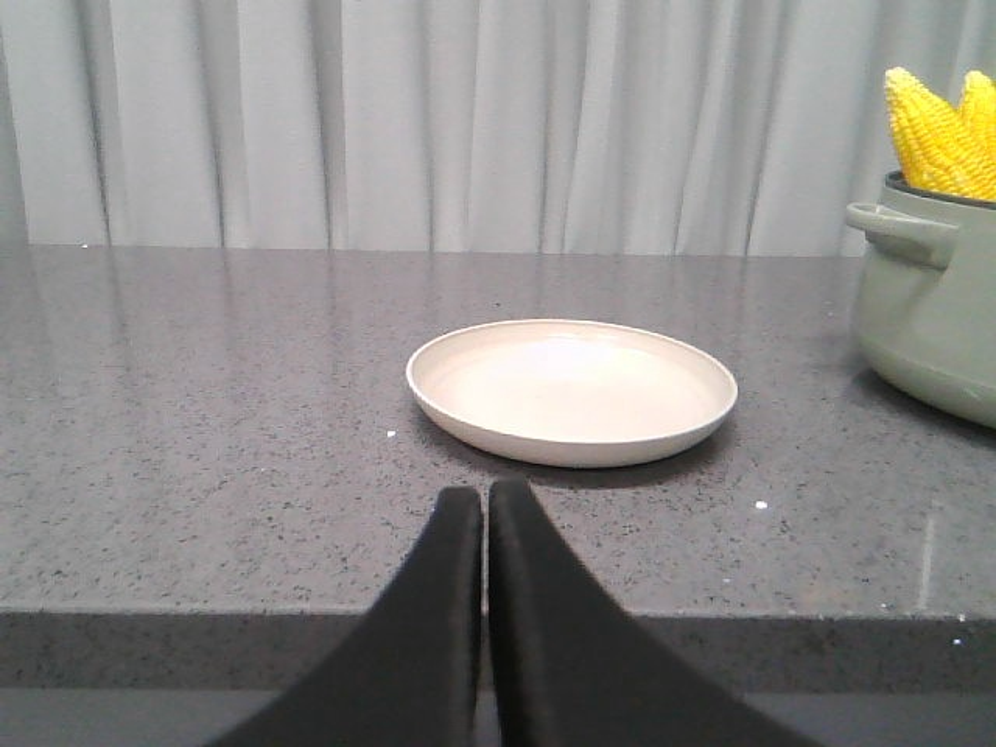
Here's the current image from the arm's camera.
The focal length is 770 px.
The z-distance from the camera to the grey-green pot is 17.9 inches.
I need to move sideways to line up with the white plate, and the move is 2.3 inches to the right.
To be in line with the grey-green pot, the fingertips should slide 10.4 inches to the right.
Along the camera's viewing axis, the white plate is 19.5 inches out.
